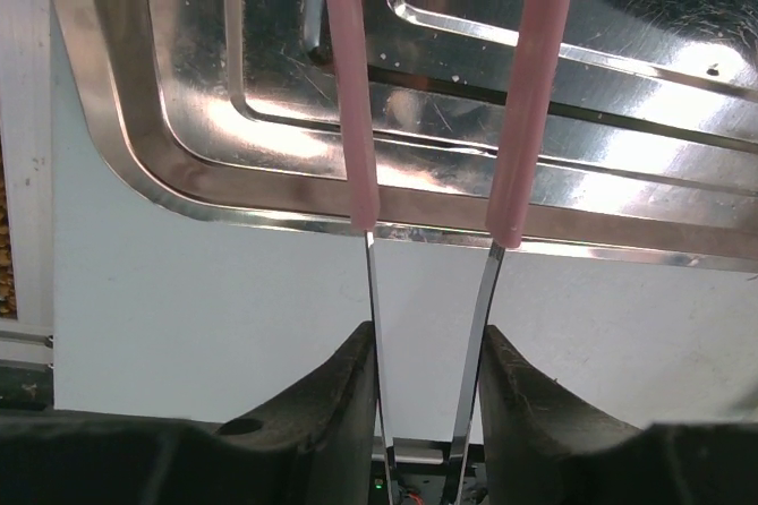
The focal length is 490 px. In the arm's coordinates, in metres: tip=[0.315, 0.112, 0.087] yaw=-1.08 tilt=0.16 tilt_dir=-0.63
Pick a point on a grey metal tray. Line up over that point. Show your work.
Grey metal tray: at (731, 144)
Spot straight below the gripper: (407, 183)
Offset right in the picture ≈ 0.142 m
Offset up in the picture ≈ 0.006 m
Picture right, in the arm's axes = (cos(yaw), sin(yaw)) = (cos(-1.08), sin(-1.08)) = (0.471, -0.882)
Picture up, in the arm's axes = (-sin(yaw), cos(yaw)) = (0.882, 0.471)
Move = offset right × picture right + offset up × picture up = 0.142 × (0.471, -0.882) + 0.006 × (0.882, 0.471) = (0.072, -0.122) m
New position = tip + move = (0.315, 0.112) + (0.072, -0.122) = (0.387, -0.010) m
Length of the move = √(0.072² + (-0.122)²) = 0.142 m
Already lined up (within 0.02 m)? 0.142 ≥ 0.02, so no
